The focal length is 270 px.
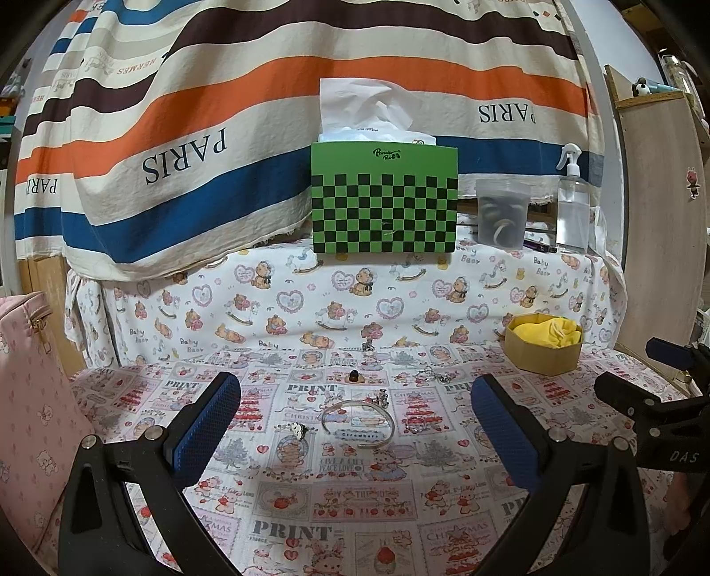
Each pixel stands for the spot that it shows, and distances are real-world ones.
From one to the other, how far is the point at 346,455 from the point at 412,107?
425 mm

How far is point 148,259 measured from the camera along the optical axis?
11.33 inches

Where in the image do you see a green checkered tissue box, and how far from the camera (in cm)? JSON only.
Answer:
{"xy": [384, 200], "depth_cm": 29.1}

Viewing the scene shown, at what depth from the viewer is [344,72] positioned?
1.008 ft

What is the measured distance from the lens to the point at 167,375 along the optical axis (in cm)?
29.1

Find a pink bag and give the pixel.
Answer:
(31, 399)

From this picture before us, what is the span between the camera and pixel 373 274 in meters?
0.340

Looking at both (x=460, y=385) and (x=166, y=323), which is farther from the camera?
(x=166, y=323)

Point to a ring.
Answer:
(382, 398)

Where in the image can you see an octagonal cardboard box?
(544, 344)

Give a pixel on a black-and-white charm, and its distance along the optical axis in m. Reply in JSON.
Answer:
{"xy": [296, 430], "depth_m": 0.216}

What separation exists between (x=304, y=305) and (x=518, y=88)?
508mm

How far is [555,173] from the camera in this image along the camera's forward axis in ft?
1.220

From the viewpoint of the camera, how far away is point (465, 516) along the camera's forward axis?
0.419ft

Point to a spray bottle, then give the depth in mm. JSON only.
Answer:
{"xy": [573, 204], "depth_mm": 356}

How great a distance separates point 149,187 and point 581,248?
0.689 metres

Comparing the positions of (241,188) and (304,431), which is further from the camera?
(241,188)

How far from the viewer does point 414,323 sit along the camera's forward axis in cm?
36.5

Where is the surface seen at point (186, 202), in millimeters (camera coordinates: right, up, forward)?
(-209, 117, 281)

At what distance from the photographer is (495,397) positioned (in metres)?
0.083

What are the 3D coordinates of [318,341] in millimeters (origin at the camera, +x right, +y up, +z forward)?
(-49, -65, 376)

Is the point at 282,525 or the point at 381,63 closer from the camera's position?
the point at 282,525

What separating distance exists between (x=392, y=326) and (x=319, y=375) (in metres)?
0.122
